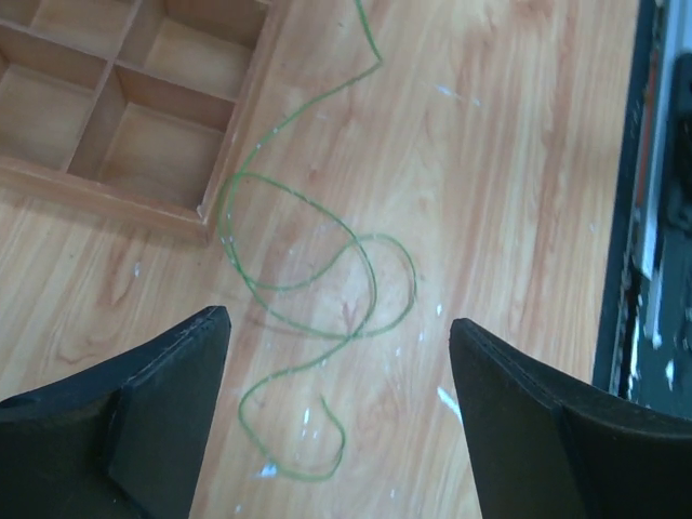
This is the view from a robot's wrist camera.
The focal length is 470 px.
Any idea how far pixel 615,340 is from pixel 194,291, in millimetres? 339 millimeters.
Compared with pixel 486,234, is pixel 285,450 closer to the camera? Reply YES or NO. YES.
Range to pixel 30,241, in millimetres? 304 millimeters.
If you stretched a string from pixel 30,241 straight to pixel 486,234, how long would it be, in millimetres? 332 millimeters.
